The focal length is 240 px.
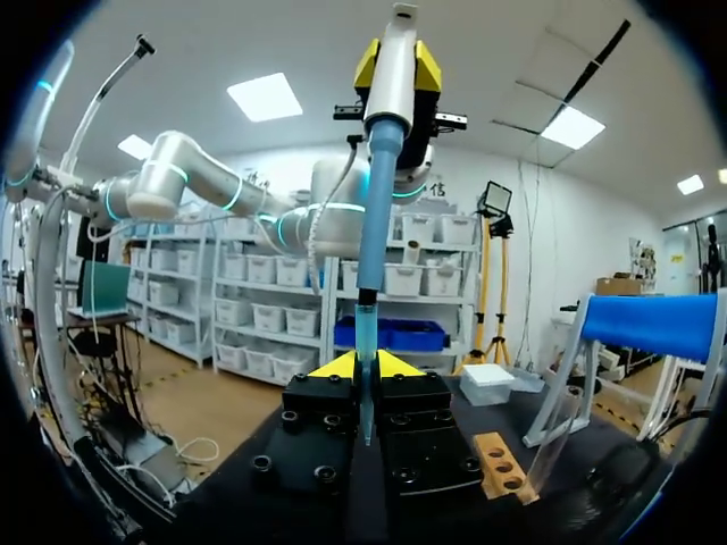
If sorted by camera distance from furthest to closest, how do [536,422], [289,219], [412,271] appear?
[412,271] > [289,219] > [536,422]

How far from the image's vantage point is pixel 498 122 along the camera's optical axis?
1.802 meters

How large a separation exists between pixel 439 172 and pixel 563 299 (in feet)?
7.033

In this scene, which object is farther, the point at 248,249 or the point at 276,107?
the point at 248,249

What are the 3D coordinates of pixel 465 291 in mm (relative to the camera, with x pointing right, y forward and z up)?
(896, 2097, -233)

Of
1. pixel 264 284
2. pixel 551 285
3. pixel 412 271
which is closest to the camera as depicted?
pixel 412 271

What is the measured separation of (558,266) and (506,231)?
1.189 metres

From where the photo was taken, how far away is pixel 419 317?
2316 millimetres

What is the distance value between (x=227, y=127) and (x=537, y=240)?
3.828 metres

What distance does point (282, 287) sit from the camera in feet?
6.115

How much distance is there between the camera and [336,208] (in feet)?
1.219

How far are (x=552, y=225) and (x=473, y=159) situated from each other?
1270mm

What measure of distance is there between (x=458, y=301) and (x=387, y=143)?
1.846m

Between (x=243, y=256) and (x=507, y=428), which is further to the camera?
(x=243, y=256)

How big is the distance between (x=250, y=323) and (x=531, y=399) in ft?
7.680

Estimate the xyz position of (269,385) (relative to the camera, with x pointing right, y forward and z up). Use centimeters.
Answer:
(-92.2, 190.6, -111.4)

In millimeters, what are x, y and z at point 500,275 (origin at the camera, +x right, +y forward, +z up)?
(1361, 2217, -95)

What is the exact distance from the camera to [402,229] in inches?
80.30

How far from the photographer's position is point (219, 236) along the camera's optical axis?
2.021 m

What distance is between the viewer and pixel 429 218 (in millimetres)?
1864

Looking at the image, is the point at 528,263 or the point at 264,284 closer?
the point at 264,284

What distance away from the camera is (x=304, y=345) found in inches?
86.01

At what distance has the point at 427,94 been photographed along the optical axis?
149mm
